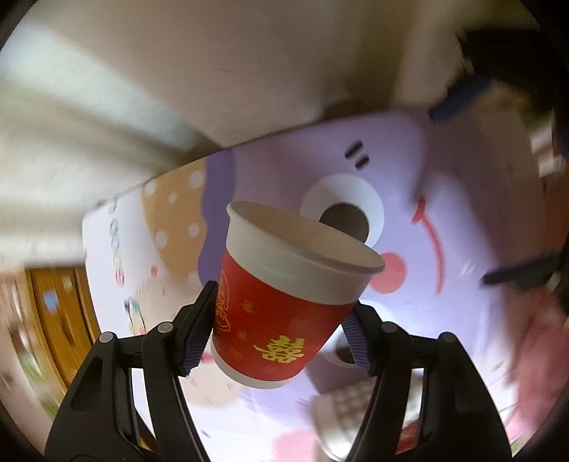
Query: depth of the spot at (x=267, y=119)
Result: 188 millimeters
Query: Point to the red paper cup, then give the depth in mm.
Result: (x=284, y=302), 70 millimeters
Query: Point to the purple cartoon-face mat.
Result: (x=444, y=170)
